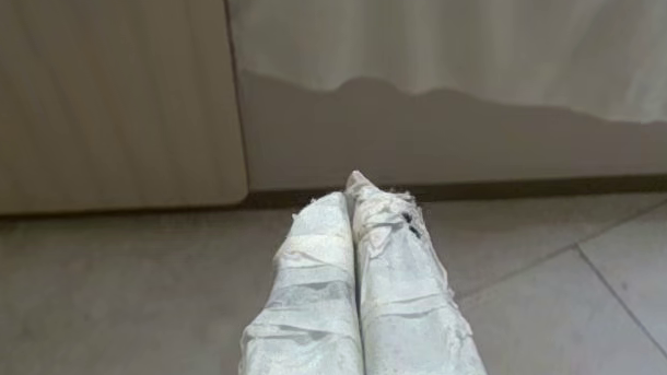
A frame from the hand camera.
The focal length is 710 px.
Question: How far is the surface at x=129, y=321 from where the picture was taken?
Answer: 78.2 centimetres

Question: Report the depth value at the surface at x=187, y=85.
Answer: 67.3 centimetres

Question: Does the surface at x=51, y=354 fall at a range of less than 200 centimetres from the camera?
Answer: yes

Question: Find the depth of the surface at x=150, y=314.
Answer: 78.9 centimetres

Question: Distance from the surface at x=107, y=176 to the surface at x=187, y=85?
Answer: 17.0 centimetres

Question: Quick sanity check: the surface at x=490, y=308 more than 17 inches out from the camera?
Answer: yes

